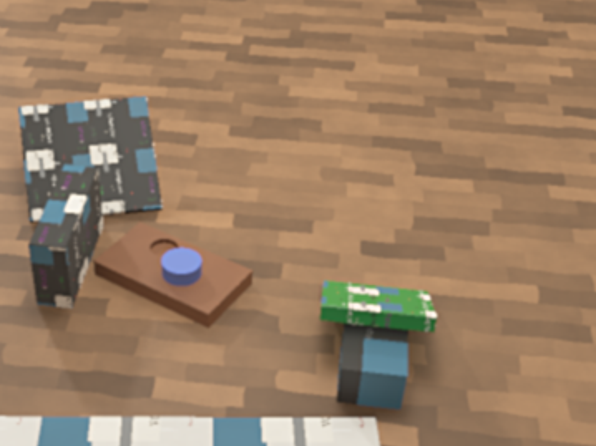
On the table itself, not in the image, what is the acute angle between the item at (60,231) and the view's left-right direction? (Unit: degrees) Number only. 85
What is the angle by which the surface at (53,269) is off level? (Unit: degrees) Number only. 90
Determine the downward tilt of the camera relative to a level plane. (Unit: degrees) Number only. 37
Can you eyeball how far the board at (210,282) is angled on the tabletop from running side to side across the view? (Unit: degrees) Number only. 30
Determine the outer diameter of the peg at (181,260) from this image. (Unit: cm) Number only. 3
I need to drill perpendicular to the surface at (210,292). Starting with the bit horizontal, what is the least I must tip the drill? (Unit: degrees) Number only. 90
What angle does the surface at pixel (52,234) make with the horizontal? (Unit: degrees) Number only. 0
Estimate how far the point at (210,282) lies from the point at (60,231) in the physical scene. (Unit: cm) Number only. 12
